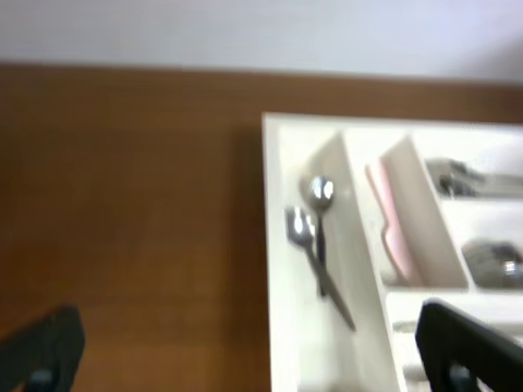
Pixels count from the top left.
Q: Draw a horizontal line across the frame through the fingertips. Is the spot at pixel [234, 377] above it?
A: No.
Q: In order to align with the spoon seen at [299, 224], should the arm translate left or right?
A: Right, no doubt.
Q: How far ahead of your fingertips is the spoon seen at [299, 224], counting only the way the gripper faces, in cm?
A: Close to 24.1cm.
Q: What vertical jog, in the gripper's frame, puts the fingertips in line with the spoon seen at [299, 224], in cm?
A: It's 11.3cm down.
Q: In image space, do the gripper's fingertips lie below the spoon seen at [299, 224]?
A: Yes.
